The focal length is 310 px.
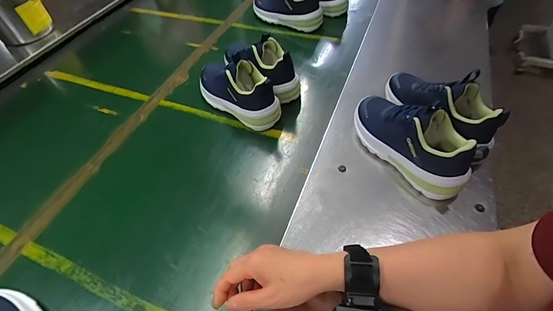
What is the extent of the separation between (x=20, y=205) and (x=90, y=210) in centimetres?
15.7

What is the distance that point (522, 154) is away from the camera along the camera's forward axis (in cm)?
131.6

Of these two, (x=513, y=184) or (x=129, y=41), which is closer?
(x=129, y=41)

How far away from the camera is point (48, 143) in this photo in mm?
615

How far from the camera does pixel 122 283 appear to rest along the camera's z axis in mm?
431

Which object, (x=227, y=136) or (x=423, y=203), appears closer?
(x=423, y=203)

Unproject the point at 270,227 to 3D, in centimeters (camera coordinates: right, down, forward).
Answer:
(-0.9, 10.9, 46.3)

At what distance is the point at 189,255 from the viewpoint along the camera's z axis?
0.444 metres

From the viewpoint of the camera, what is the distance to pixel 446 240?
1.123ft

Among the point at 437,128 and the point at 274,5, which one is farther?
the point at 274,5

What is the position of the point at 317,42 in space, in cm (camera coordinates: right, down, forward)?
(10.6, -29.3, 80.1)

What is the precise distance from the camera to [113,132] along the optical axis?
2.023ft

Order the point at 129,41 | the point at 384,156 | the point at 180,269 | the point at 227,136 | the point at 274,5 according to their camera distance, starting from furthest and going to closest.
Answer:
the point at 129,41 > the point at 274,5 > the point at 227,136 > the point at 384,156 > the point at 180,269

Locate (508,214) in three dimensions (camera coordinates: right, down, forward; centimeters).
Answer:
(93.3, 23.5, 123.3)

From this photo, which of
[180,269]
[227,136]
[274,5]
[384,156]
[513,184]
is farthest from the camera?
[513,184]

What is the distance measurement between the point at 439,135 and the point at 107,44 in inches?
39.74

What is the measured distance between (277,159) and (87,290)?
34.0 centimetres

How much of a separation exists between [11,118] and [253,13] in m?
0.614

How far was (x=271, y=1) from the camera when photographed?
2.566 feet

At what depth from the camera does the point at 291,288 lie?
1.058 ft

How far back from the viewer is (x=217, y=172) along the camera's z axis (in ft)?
1.805

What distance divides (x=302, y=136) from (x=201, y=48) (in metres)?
0.385

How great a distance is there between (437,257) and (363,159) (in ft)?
0.666
